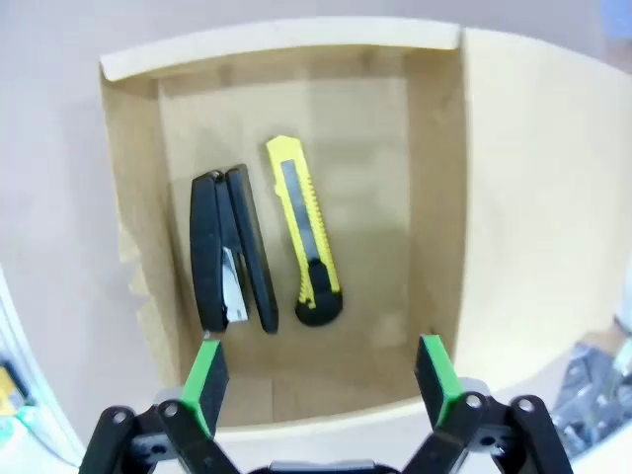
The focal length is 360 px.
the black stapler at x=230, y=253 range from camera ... 9.5 in.
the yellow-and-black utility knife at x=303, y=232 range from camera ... 9.9 in.
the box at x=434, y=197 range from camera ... 8.7 in.
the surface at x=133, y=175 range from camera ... 7.1 in.
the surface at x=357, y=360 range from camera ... 11.2 in.
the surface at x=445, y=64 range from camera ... 6.8 in.
